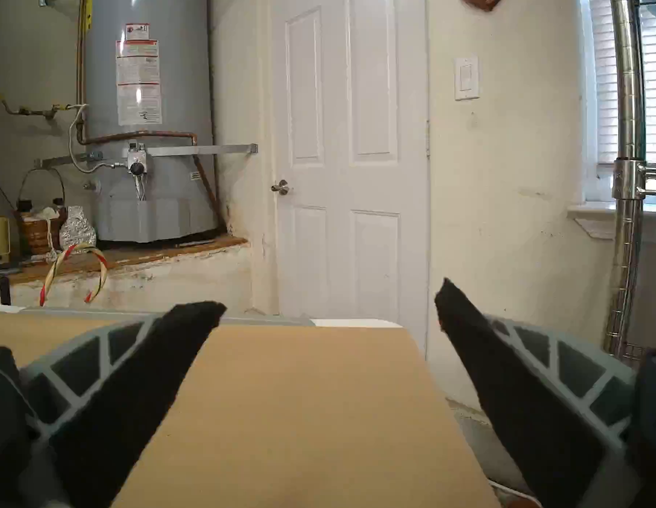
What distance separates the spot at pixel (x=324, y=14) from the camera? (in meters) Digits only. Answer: 1.249
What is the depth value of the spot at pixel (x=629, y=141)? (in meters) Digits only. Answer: 0.564
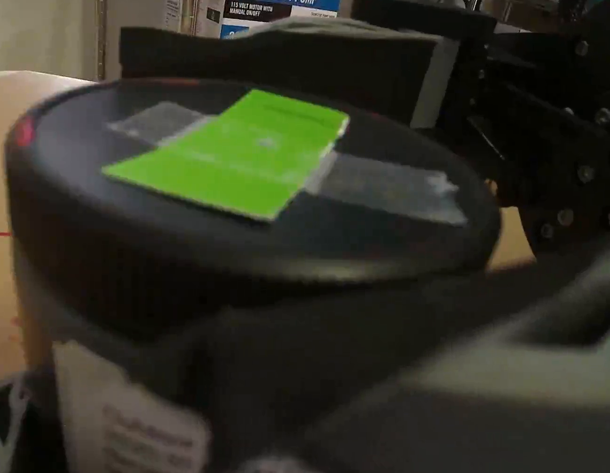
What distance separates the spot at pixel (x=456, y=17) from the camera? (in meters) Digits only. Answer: 0.122
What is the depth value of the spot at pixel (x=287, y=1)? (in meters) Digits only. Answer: 0.658
